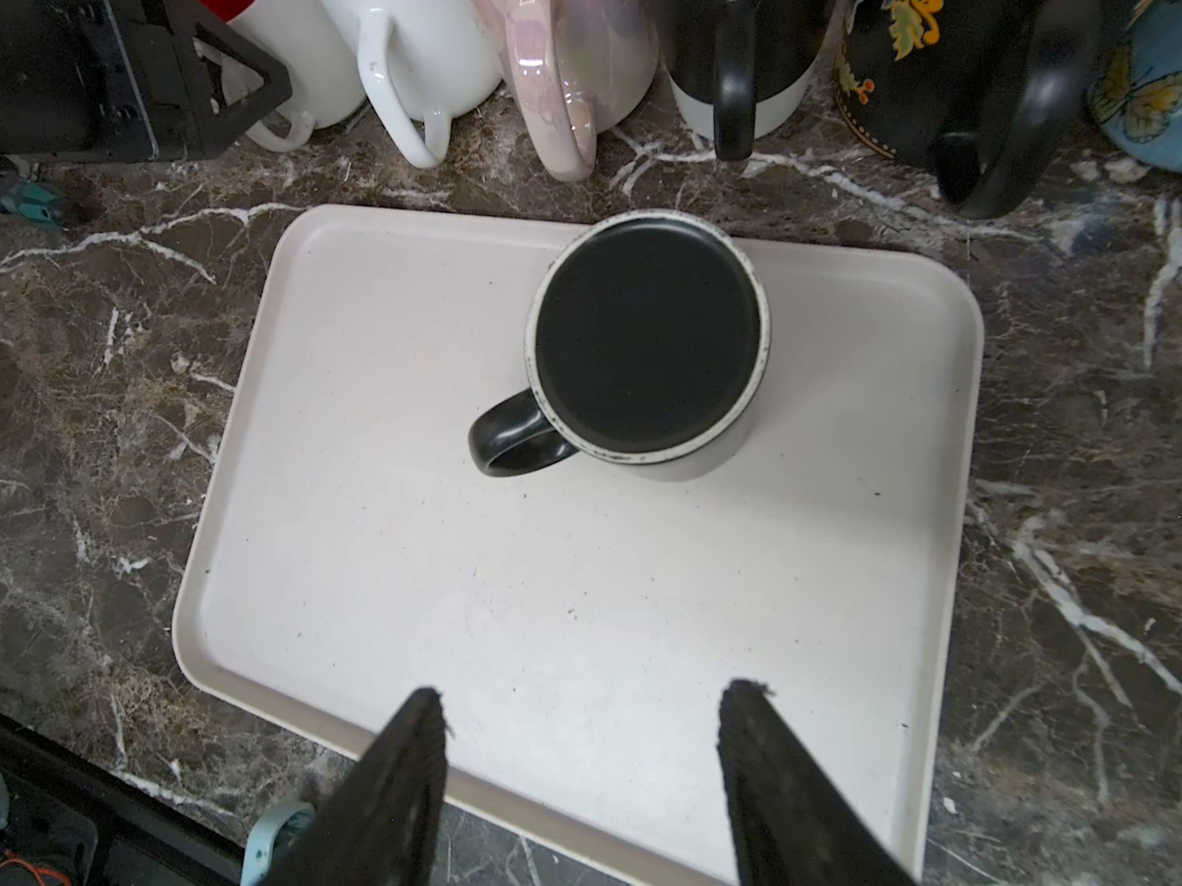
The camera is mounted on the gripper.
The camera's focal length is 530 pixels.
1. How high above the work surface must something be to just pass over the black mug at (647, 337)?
Approx. 9.9 centimeters
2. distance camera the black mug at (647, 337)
Approx. 16.9 centimeters
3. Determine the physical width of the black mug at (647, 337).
Approx. 7.8 centimeters
